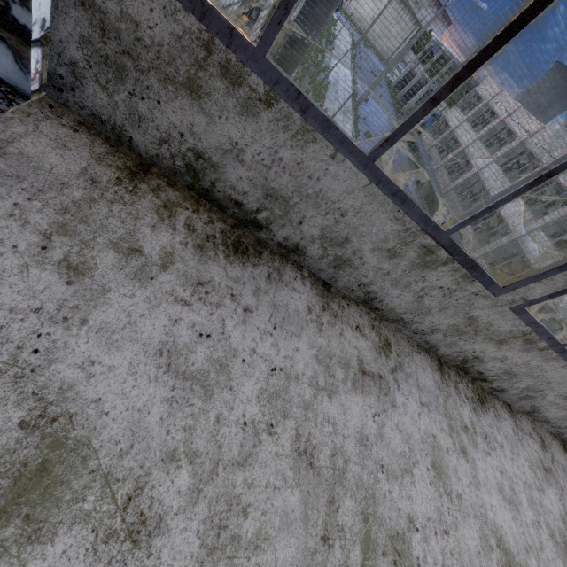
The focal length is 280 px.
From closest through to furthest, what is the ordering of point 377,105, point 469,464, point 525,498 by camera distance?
point 469,464 → point 525,498 → point 377,105

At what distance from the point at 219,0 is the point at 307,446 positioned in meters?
4.53

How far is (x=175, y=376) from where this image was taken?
1.25 meters

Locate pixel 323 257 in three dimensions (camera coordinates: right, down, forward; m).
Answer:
(0.30, -0.19, 2.08)

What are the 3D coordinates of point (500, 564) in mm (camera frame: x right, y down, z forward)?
(1526, 1981, 1997)

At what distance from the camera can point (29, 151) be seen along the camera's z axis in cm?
131

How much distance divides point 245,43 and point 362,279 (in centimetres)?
160

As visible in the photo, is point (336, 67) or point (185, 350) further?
point (336, 67)

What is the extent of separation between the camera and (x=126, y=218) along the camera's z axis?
1450 millimetres

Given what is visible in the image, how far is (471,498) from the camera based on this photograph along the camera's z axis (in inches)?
84.4

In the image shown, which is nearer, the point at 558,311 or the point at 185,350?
the point at 185,350

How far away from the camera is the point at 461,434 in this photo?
8.09 feet

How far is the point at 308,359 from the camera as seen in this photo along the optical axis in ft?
5.83

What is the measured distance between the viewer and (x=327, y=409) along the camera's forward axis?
1.68 metres

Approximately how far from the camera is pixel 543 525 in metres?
2.62

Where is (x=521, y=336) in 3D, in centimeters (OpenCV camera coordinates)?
(205, 45, 244)

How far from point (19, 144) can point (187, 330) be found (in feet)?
3.73

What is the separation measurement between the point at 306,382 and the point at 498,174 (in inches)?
1142

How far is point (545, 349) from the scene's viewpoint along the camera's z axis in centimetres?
253

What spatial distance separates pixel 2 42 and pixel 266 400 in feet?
6.66

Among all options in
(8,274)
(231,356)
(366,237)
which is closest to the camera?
(8,274)

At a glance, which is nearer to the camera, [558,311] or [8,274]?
[8,274]

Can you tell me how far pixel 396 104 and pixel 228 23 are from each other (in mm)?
50200
